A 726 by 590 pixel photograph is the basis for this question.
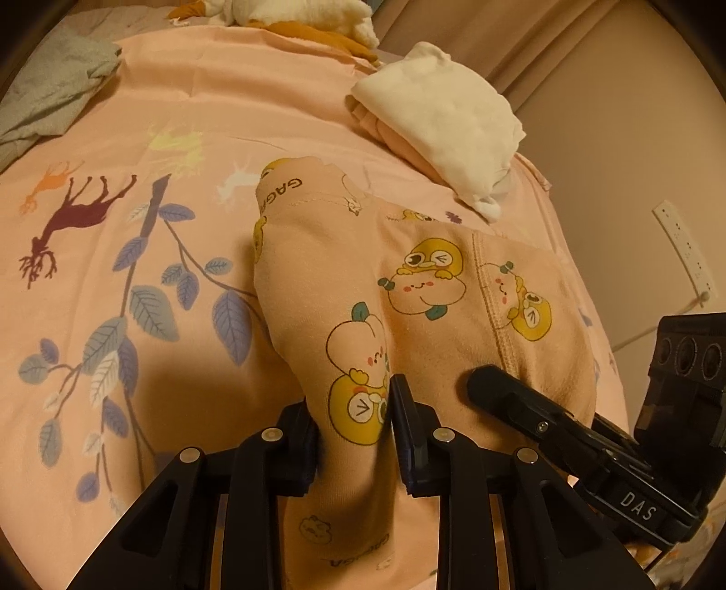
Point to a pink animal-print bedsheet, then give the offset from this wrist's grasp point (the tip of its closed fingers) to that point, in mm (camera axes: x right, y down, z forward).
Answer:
(136,254), offset (-144, -70, 3)

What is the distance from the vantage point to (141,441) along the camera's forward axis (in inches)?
3.66

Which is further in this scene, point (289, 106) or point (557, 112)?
point (557, 112)

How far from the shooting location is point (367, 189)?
0.285 m

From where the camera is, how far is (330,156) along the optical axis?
11.24 inches

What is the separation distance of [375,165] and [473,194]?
0.540ft

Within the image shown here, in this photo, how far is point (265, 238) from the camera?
4.07 inches

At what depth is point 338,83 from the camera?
31.2 centimetres

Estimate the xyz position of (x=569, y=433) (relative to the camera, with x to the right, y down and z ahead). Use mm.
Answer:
(91, 54, 90)

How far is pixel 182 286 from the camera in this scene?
0.142 metres

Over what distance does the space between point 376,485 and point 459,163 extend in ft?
1.328

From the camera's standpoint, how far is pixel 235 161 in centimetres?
21.3

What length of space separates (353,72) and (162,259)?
40.3 centimetres

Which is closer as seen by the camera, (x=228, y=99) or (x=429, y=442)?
(x=429, y=442)

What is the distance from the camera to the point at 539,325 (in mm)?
128

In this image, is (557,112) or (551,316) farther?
(557,112)

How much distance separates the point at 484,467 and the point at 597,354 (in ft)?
1.850

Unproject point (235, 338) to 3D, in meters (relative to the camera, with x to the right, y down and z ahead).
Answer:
(-0.071, 0.016, 0.146)
